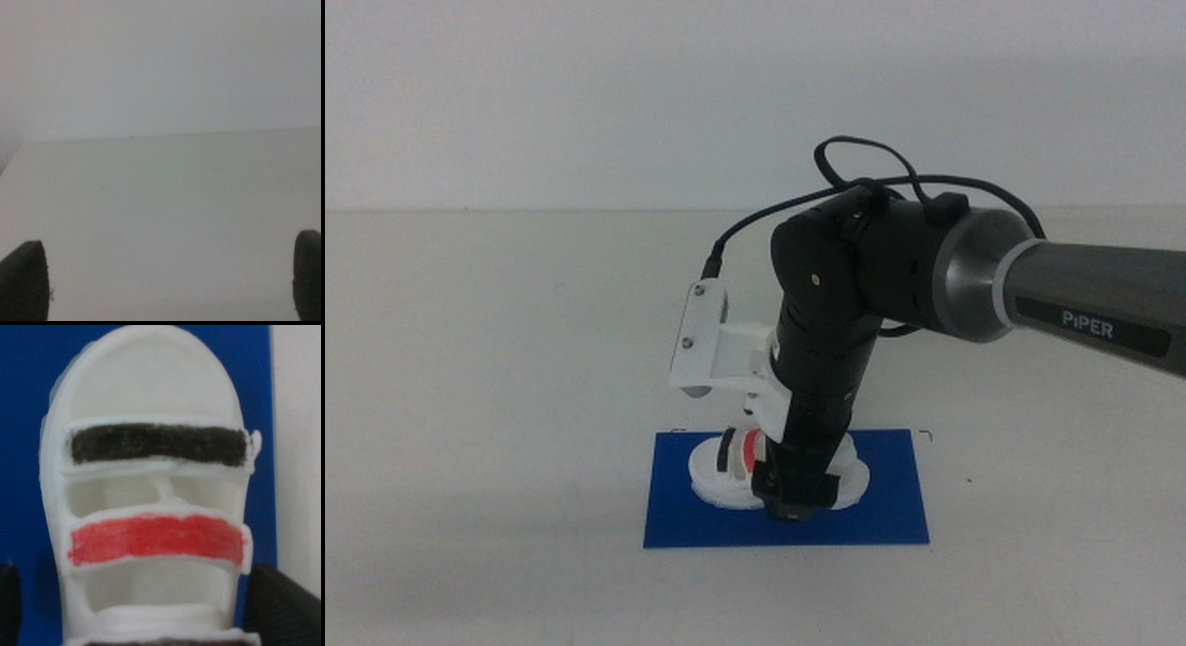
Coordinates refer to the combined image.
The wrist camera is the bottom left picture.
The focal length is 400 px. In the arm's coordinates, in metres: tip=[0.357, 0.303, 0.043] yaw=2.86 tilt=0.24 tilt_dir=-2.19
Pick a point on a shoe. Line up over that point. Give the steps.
Shoe: at (153, 441)
Going straight down, the gripper lands at: (135, 592)
Offset right in the picture ≈ 0.001 m
Offset up in the picture ≈ 0.044 m
Picture right, in the arm's axes = (cos(yaw), sin(yaw)) = (cos(2.86), sin(2.86)) = (-0.961, 0.278)
Picture up, in the arm's axes = (-sin(yaw), cos(yaw)) = (-0.278, -0.961)
Move = offset right · picture right + offset up · picture up = 0.001 · (-0.961, 0.278) + 0.044 · (-0.278, -0.961) = (-0.013, -0.042) m
Target = tip + move = (0.357, 0.303) + (-0.013, -0.042) = (0.344, 0.261) m
Length of the move = √((-0.013)² + (-0.042)²) = 0.044 m
Lined up to begin with (within 0.02 m)? 0.044 ≥ 0.02, so no
